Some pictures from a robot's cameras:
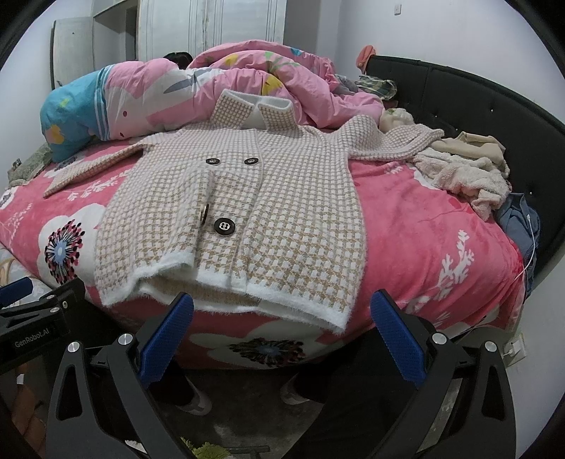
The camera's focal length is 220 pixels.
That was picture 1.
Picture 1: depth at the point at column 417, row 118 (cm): 86
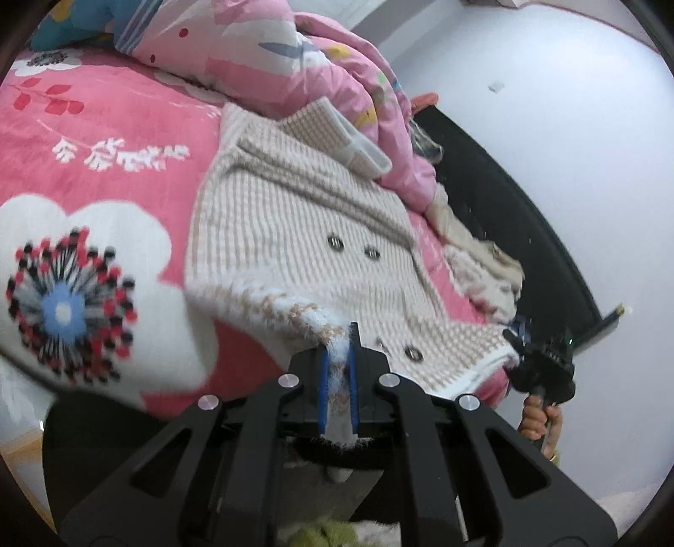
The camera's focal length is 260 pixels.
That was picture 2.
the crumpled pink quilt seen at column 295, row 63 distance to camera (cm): 42
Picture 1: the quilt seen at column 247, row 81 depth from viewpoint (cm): 55
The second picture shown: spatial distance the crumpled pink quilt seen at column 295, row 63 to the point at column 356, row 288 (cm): 48
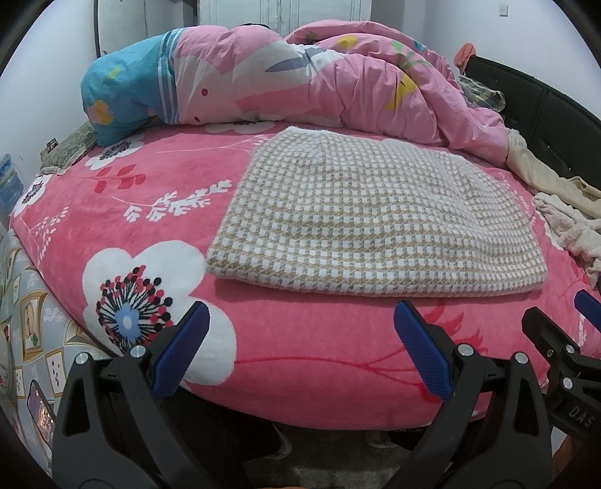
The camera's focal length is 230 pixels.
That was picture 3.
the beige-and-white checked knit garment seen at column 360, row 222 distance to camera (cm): 25
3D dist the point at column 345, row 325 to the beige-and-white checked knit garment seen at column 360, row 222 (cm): 11
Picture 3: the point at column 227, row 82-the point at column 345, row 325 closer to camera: point at column 345, row 325
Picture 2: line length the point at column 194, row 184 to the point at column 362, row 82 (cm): 55
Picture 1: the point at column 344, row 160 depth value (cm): 42
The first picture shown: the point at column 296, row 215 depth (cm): 30
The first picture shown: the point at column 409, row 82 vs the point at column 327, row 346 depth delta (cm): 54
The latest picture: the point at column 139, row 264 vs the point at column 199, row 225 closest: point at column 139, row 264
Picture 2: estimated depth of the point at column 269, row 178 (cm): 34
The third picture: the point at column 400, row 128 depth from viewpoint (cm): 50
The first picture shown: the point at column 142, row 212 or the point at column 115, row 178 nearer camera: point at column 142, row 212
